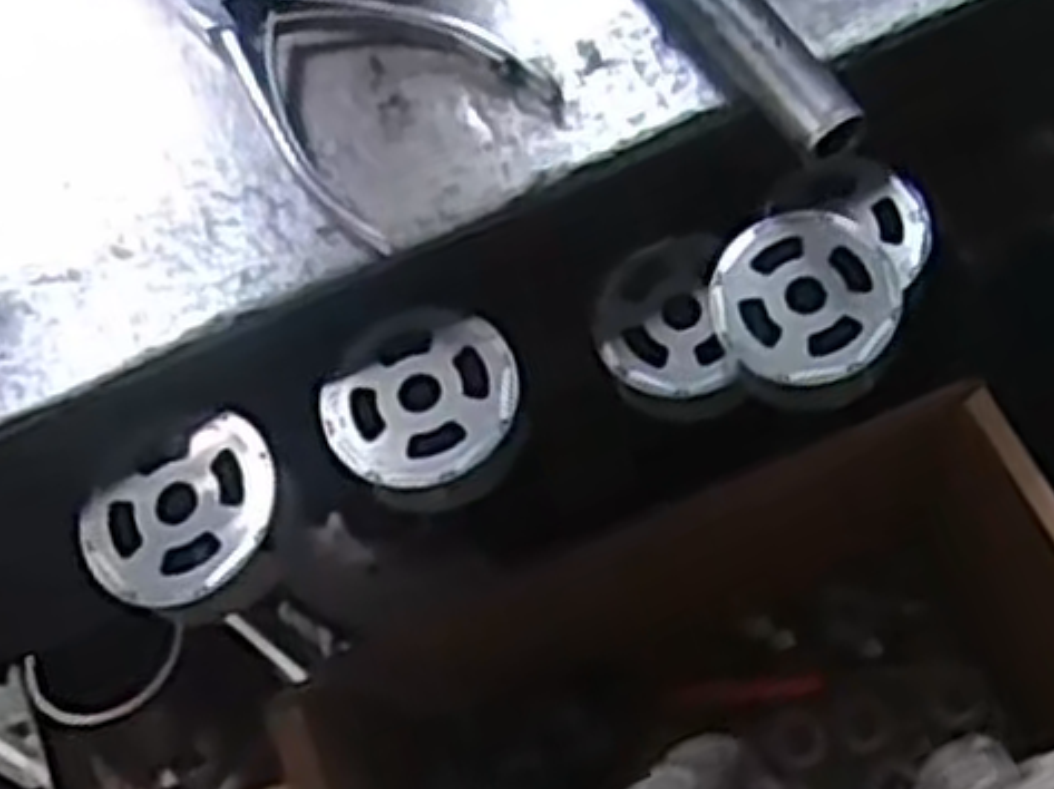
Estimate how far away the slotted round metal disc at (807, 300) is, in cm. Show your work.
Opposite edges: (709, 300), (903, 300)
Real size ~ 5.4 cm
Size in pixels = 903 - 709 = 194 px
Focal length ~ 1650 px
Depth = focal length * real size / size in pixels = 1650 * 5.4 / 194 = 45.9 cm
